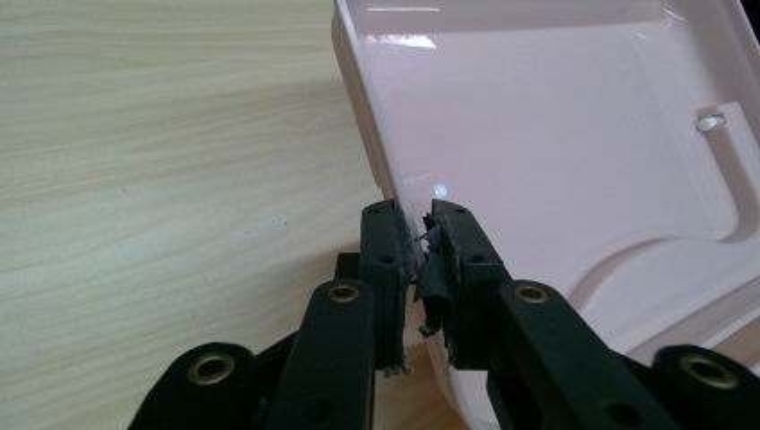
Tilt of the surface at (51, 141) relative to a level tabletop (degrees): 0
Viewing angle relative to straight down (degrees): 28
